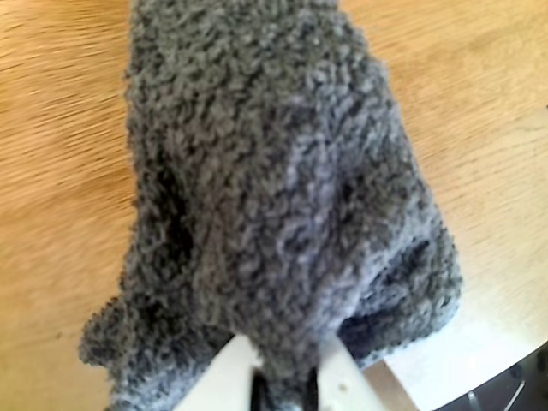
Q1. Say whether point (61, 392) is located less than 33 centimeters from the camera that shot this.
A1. yes

